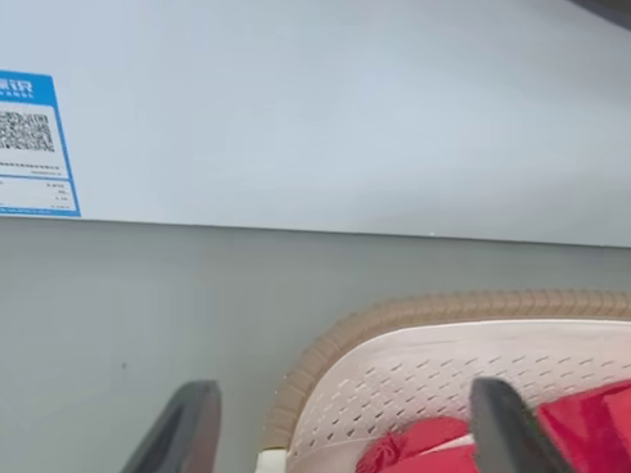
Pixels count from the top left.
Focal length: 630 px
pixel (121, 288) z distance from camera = 14.4 inches
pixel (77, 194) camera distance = 12.7 inches
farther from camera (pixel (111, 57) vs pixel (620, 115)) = Pixel (620, 115)
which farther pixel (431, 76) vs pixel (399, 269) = Pixel (399, 269)
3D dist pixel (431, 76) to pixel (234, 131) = 3.5 inches
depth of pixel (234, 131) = 11.2 inches
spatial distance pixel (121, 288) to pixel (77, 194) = 2.6 inches
